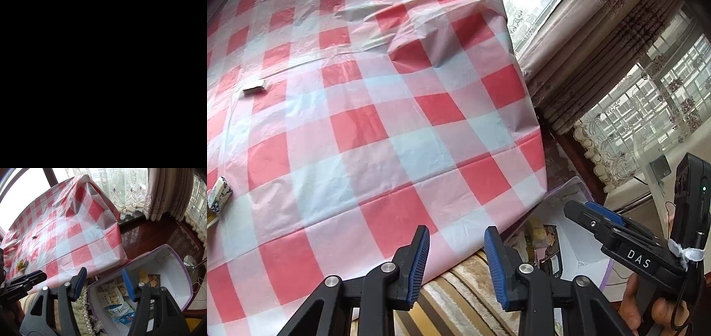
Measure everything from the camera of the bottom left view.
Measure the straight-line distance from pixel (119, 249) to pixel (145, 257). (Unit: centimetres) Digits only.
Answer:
9.4
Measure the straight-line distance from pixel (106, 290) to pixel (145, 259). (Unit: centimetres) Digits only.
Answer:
17.6
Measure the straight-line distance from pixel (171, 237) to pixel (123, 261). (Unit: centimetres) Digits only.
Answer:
121.7
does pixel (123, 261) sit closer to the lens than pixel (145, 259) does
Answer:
Yes
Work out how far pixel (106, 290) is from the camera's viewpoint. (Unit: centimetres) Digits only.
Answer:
25.2
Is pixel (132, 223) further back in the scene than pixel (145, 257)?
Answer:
Yes
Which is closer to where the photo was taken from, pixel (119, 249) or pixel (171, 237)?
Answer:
pixel (119, 249)
